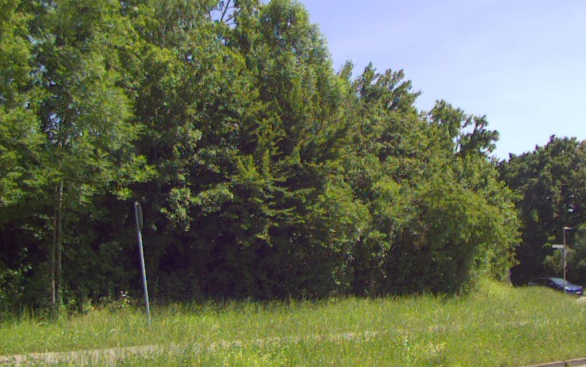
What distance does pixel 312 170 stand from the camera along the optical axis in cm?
2087

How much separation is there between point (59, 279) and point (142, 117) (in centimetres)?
525

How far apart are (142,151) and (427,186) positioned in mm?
11060

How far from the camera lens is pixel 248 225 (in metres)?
20.5

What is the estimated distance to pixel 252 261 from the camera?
21694mm

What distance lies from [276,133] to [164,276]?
5.64 meters

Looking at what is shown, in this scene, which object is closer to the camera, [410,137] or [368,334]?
[368,334]

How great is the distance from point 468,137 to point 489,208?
27.7 ft

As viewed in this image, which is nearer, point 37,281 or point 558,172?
point 37,281

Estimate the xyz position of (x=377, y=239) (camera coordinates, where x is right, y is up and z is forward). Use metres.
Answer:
(2.99, -1.92, 23.74)

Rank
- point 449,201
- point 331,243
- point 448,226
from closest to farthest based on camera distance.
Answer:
point 331,243 → point 449,201 → point 448,226

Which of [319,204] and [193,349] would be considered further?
[319,204]

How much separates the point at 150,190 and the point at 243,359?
39.5 feet

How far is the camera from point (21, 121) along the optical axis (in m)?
14.5

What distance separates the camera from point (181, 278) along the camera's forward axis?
66.8 ft

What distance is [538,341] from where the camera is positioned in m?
12.8

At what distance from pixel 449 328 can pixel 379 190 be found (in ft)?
42.5

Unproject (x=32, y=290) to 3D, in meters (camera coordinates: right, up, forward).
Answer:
(-6.97, -2.70, 17.02)

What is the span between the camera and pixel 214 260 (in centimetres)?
2131

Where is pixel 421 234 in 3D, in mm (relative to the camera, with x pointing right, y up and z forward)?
(4774, -1844, 25018)

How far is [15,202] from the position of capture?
15272mm

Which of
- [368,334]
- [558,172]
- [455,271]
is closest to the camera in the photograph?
[368,334]

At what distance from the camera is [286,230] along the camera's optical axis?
25645 millimetres
